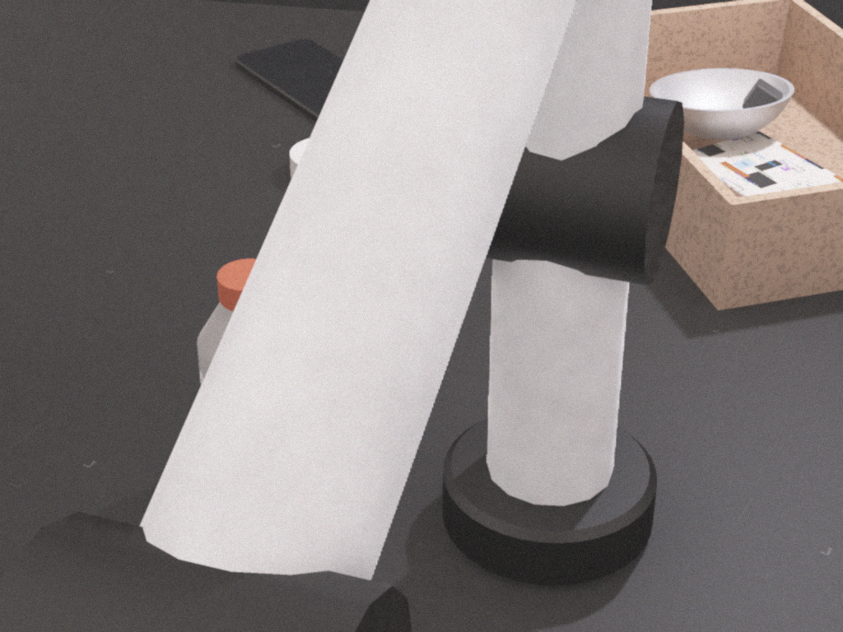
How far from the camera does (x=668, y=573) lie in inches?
29.49

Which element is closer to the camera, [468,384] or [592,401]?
[592,401]

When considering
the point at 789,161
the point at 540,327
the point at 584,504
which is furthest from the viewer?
the point at 789,161

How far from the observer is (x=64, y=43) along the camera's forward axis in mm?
1309

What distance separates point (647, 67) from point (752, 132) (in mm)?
141

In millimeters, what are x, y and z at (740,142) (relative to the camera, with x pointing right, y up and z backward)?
(227, 123, -1080)

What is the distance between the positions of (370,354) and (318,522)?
49 millimetres

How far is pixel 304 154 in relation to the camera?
458mm

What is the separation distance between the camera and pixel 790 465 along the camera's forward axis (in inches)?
32.30

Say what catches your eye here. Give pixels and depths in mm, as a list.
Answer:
- cube (761, 95): 1073 mm

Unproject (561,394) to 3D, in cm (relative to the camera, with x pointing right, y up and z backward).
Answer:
(6.5, -3.6, -70.3)

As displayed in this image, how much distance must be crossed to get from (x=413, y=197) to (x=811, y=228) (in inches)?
22.15

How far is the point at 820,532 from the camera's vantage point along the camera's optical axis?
0.775 metres

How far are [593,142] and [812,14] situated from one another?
598 millimetres

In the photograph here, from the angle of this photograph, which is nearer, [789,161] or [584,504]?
[584,504]

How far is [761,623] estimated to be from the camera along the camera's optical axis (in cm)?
72.0

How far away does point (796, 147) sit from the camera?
113.2cm

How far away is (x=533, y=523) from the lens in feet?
2.387
